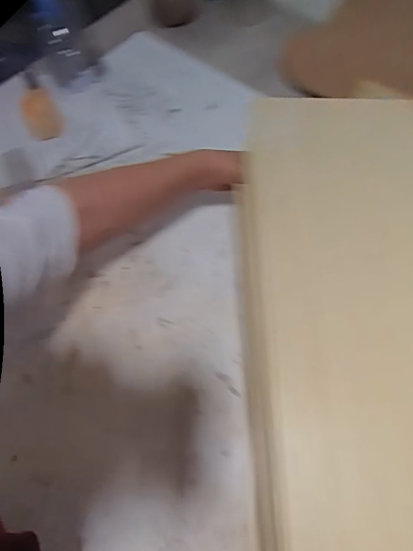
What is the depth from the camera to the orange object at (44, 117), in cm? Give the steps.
Edge pixels: (28, 88), (49, 139)
Actual size parallel to the image plane ≈ 9.2 cm
Apparent size = sqrt((49 - 28)^2 + (139 - 88)^2) = 55 px
Focal length ≈ 350 px
Distance from the camera = focal length * actual size / apparent size = 350 * 9.2 / 55 = 58.5 cm
